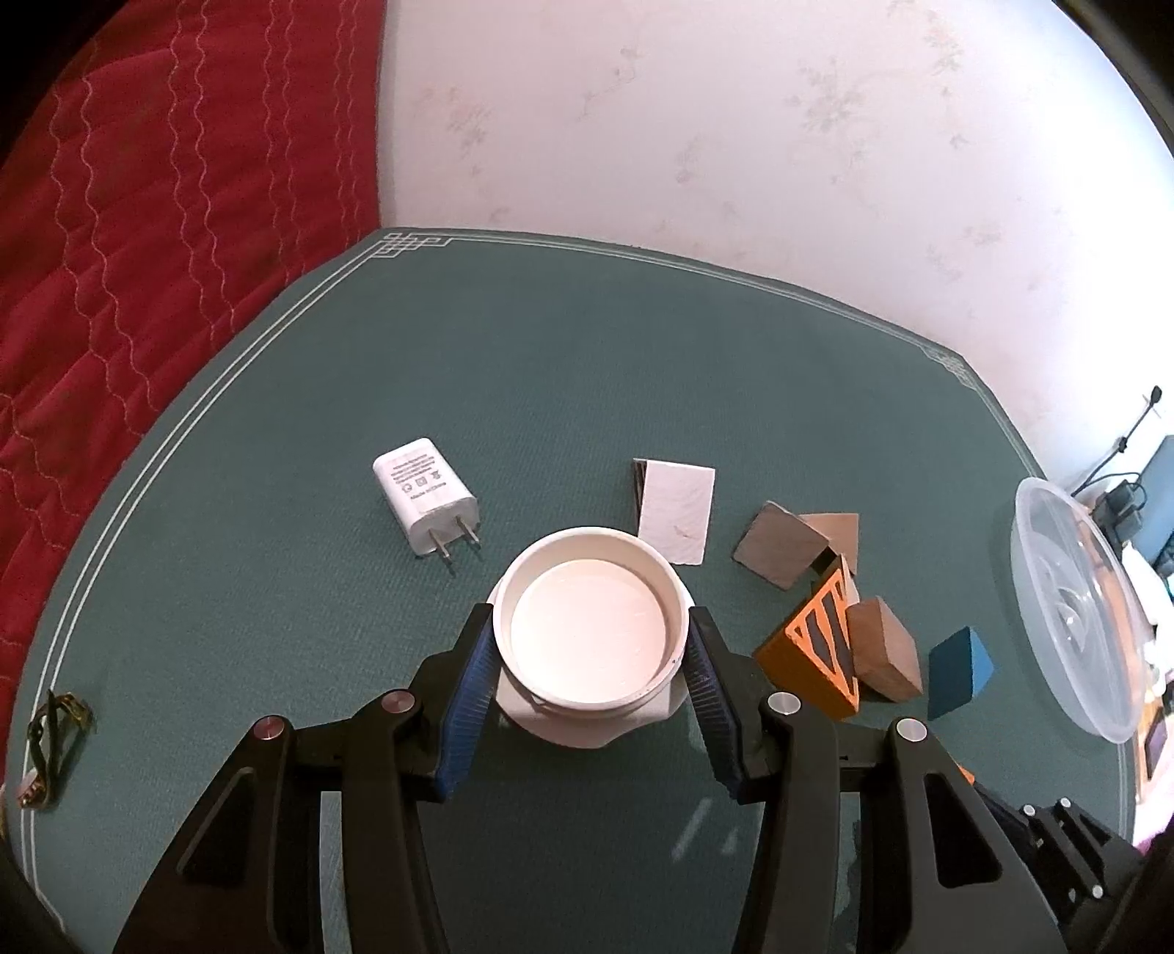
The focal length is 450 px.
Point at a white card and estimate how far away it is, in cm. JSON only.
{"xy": [679, 492], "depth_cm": 18.2}
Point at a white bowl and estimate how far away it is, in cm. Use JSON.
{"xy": [588, 607], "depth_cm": 11.7}
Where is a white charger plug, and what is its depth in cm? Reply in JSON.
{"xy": [434, 508], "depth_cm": 16.3}
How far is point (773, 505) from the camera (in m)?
0.161
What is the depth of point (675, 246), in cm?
45.7
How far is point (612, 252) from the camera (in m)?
0.410
